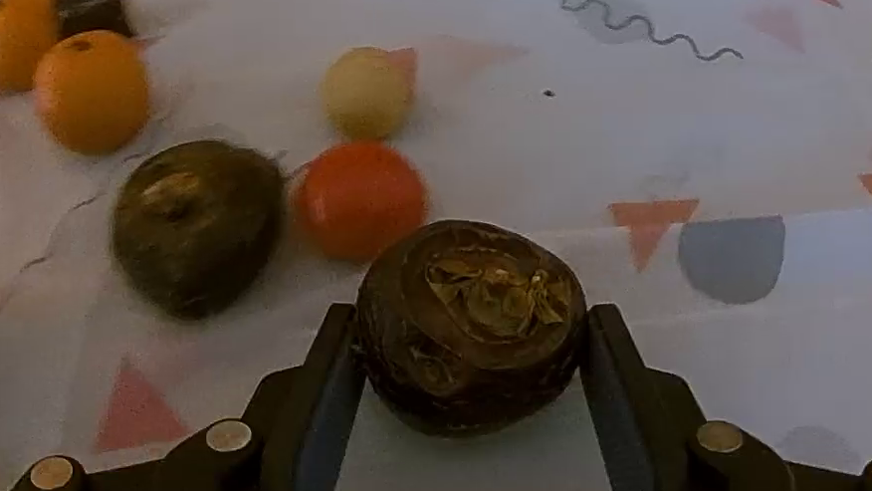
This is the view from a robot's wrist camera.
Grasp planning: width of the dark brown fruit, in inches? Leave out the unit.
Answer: 1.6
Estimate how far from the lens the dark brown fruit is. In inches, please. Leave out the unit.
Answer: 4.1
